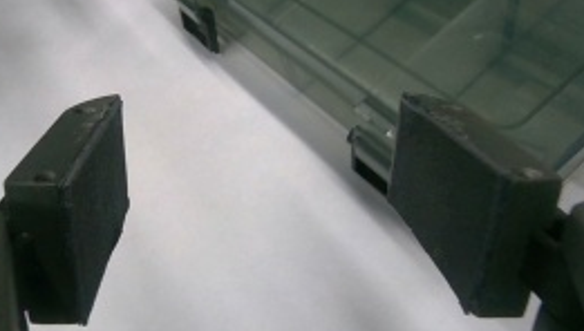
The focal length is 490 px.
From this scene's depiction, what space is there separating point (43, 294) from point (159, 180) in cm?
13.3

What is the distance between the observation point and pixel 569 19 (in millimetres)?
161

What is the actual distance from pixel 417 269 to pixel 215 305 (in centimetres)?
7.0

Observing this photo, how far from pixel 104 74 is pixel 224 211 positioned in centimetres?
11.0

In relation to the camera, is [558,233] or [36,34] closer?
[558,233]

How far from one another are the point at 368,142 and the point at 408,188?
0.055 m

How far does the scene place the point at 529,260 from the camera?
0.269 ft

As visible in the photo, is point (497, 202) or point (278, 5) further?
point (278, 5)

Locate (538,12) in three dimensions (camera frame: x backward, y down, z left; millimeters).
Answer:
(-168, -50, -79)

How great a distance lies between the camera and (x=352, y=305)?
0.165 meters

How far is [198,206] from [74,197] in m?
0.125

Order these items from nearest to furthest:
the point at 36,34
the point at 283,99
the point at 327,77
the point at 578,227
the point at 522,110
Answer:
1. the point at 578,227
2. the point at 327,77
3. the point at 522,110
4. the point at 283,99
5. the point at 36,34

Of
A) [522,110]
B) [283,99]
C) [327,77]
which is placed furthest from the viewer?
[283,99]

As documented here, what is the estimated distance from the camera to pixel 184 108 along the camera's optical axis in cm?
21.9

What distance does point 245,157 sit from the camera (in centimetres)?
20.0

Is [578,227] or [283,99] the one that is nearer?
[578,227]

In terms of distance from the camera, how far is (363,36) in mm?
212

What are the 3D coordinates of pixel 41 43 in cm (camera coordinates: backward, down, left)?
(-26.9, -7.2, 14.9)

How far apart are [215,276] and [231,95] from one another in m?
0.082

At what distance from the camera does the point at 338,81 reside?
15.8 cm

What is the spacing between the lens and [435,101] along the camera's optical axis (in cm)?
10.1

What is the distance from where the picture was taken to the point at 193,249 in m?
0.186

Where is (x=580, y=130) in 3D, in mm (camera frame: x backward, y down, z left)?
(-131, -9, -71)
